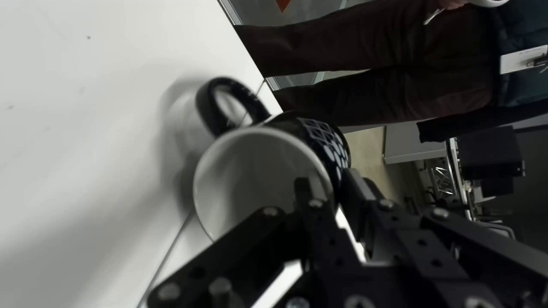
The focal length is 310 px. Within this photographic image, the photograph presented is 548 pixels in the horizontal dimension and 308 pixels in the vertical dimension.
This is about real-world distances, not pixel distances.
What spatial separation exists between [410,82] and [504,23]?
259 mm

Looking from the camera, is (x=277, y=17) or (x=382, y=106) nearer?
(x=382, y=106)

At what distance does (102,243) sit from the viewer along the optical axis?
0.16 m

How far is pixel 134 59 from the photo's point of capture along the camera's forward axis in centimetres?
19.1

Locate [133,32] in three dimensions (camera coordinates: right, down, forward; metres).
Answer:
(-0.087, -0.076, 0.194)

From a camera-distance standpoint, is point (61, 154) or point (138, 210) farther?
point (138, 210)

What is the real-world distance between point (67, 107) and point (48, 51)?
0.03m

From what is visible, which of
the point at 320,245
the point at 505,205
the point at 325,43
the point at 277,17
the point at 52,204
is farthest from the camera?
the point at 505,205

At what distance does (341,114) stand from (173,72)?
3.094 ft

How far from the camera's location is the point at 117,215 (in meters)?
0.17

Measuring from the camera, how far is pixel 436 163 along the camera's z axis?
16.046 ft

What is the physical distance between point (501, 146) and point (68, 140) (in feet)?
15.91

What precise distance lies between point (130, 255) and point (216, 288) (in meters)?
0.10

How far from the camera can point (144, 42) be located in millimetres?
199

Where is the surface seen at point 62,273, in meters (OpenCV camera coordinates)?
(-0.096, 0.054, 0.143)

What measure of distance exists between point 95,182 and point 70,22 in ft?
0.28

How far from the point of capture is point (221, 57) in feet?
0.84

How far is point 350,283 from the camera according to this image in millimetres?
79

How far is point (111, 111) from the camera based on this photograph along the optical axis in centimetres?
17.4

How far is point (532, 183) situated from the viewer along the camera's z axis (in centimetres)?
432.1

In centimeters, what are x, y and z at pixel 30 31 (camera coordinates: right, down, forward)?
(-11.5, -5.8, 14.8)

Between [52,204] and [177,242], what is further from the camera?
[177,242]

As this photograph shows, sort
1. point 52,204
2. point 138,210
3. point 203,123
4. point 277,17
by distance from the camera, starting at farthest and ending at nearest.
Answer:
1. point 277,17
2. point 203,123
3. point 138,210
4. point 52,204
